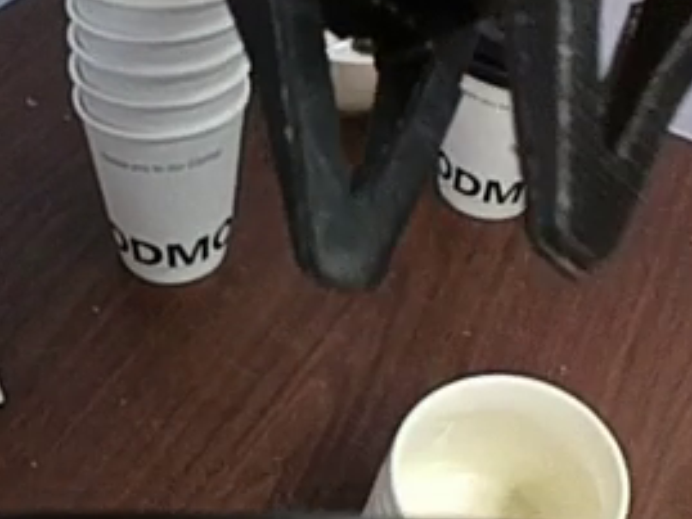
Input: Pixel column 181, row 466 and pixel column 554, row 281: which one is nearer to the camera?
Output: Should be pixel column 181, row 466.
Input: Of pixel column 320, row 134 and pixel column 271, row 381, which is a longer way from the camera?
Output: Pixel column 271, row 381 is more distant.
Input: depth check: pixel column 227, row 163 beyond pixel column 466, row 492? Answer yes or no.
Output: Yes.
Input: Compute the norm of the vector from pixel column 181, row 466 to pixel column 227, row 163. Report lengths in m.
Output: The distance is about 0.150 metres.
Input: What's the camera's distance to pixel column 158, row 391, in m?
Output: That's 0.416 metres.
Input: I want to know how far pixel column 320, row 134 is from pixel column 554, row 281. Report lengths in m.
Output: Somewhere around 0.377 metres.
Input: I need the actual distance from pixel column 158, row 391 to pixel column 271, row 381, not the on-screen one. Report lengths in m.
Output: ~0.057 metres
